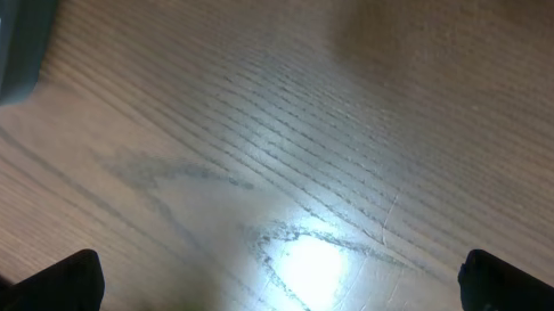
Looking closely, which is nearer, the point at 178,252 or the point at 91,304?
the point at 91,304

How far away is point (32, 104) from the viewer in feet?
0.836

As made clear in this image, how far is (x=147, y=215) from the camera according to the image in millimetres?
259

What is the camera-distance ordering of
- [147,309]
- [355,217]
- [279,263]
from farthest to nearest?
[147,309] > [279,263] > [355,217]

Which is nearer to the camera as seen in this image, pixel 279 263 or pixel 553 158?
pixel 553 158

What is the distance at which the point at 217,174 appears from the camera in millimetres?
235

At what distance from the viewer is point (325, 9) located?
18.8 cm

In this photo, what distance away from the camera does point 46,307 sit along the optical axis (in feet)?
0.253

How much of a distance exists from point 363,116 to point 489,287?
5.14 inches

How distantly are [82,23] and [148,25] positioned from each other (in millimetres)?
47

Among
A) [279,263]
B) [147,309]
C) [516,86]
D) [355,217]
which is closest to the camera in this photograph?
[516,86]

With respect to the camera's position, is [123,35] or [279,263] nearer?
[123,35]

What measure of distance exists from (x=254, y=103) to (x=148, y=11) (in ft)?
0.269

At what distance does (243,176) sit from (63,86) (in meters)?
0.136

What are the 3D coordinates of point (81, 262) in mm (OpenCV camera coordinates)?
(-47, 26, 90)

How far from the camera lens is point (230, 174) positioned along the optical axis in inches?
9.15

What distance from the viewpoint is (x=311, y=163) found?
21.7 cm

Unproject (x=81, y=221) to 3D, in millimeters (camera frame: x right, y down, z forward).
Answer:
(-146, 49, 277)

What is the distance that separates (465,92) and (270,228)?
136 mm

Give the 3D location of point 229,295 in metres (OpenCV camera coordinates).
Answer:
(-0.033, 0.098, 0.262)

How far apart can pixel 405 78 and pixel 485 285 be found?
0.424ft

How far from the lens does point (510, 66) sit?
0.175m

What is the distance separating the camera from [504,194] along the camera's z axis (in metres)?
0.195
